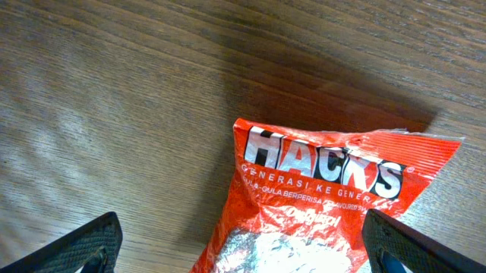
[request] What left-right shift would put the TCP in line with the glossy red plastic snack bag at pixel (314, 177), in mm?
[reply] right: 37 mm
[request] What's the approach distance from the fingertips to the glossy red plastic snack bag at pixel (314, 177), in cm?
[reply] 3.2 cm
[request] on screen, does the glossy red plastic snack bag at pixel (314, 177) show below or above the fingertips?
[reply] above
